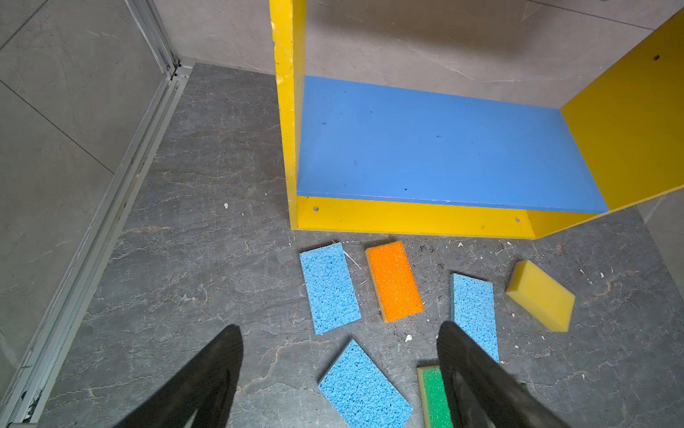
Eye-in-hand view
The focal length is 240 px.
Tell me the width of the yellow sponge seen at <535, 290> in the real world. (Unit: centimetres) Digits only. 7.4
Distance of the scourer seen at <433, 396> relative to the light blue sponge seen at <471, 291> (centimetres)? Digits only. 16.9
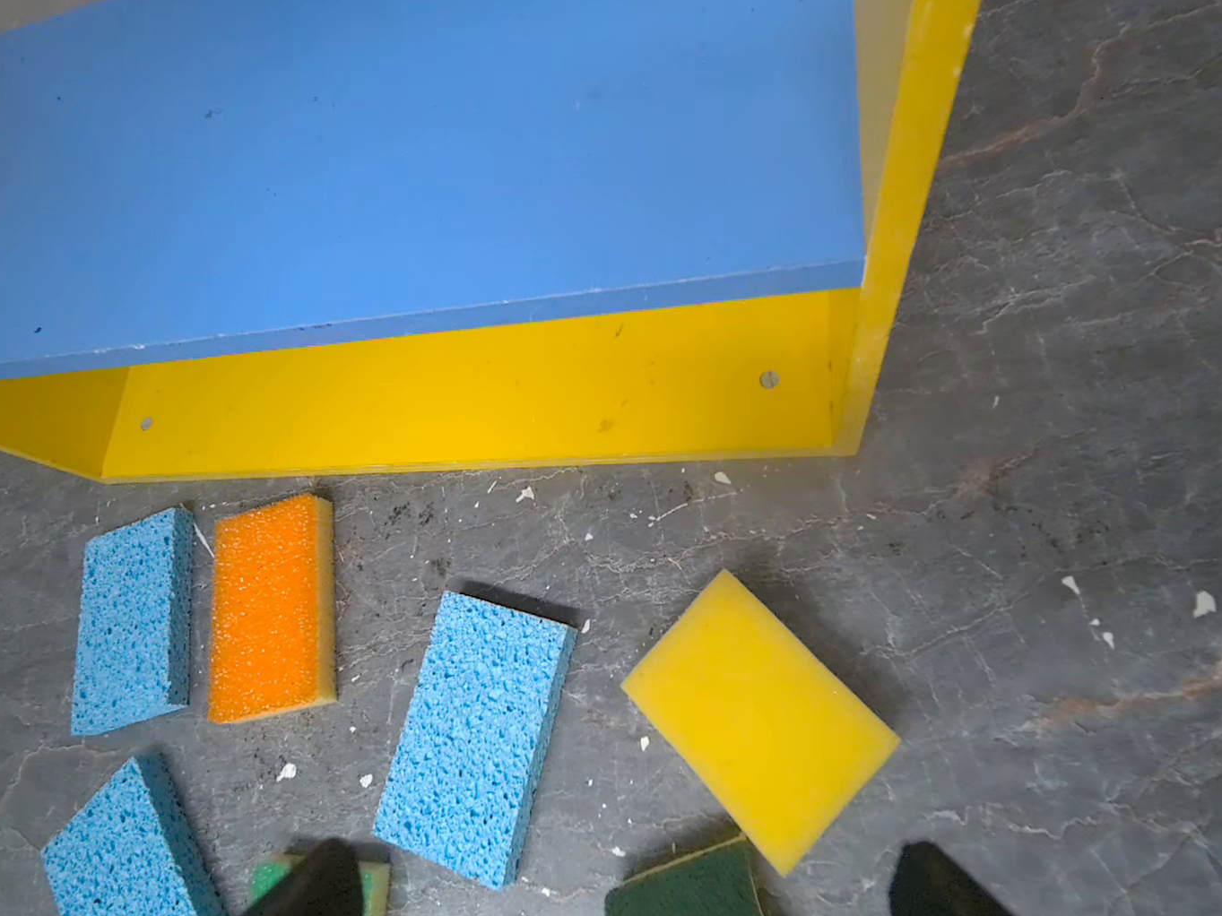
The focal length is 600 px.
Tell me the width of the scourer seen at <770, 730> in the real world. (Unit: centimetres) Digits only. 6.8
Distance of the light blue sponge seen at <478, 730> relative to the scourer seen at <770, 730> (centimetres)? Digits only. 14.4
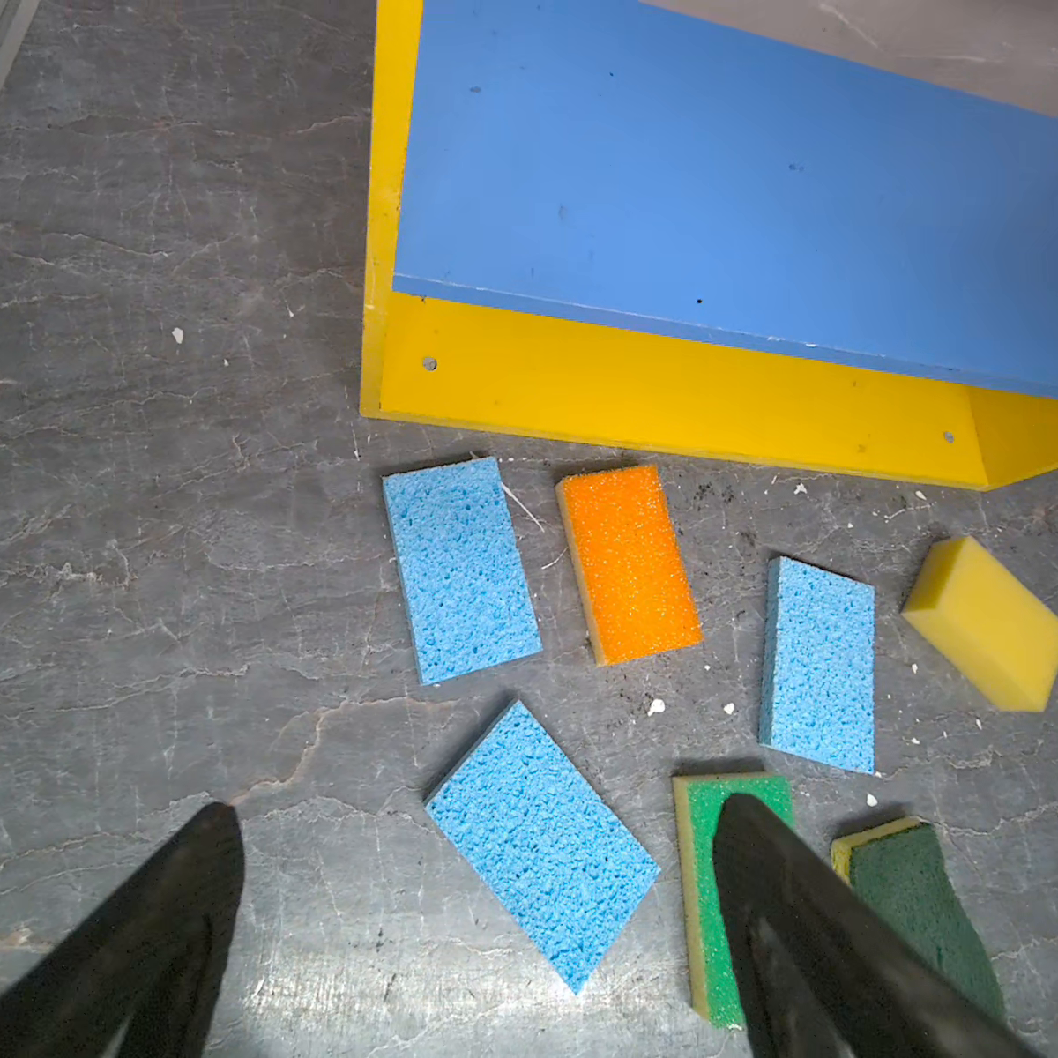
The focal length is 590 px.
Tell me the width of the thick yellow sponge seen at <973, 611> in the real world. (Unit: centimetres) Digits only. 7.5
Distance of the thick yellow sponge seen at <973, 611> relative to the light blue sponge seen at <821, 607> (centimetres)? Digits only. 11.3
